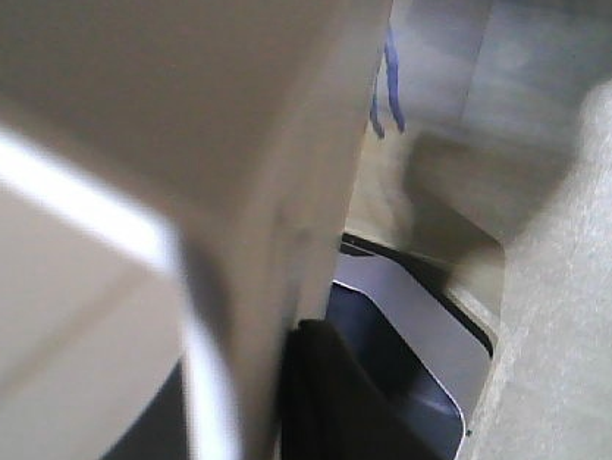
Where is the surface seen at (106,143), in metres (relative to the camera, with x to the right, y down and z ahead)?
(-0.026, -0.011, 0.092)

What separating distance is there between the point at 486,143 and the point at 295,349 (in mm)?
722

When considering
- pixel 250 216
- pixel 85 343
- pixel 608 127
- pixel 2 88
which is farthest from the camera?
pixel 608 127

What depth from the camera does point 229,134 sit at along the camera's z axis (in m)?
0.085

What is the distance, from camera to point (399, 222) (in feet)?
2.931

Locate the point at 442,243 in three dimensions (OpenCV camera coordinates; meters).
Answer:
(0.162, 0.015, 0.879)

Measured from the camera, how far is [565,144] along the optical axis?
755 millimetres

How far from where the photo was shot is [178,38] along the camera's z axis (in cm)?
10.0

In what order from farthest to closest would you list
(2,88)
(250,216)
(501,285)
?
(501,285) → (2,88) → (250,216)

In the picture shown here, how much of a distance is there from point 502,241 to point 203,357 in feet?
2.487

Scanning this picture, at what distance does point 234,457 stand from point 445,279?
83.1 cm

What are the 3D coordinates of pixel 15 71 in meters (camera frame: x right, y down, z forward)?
(-0.040, -0.022, 0.098)

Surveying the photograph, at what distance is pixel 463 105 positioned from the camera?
786 millimetres

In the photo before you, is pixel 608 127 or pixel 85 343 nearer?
pixel 85 343

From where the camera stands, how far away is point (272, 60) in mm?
100

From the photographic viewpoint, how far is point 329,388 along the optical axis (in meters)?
0.093

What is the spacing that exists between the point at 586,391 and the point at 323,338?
81.3 centimetres

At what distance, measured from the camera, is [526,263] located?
825 mm

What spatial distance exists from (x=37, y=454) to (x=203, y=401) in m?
0.202

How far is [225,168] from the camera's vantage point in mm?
81

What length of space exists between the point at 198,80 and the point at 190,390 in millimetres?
40

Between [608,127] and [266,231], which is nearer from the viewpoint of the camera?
[266,231]

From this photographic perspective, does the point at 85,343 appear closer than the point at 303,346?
No
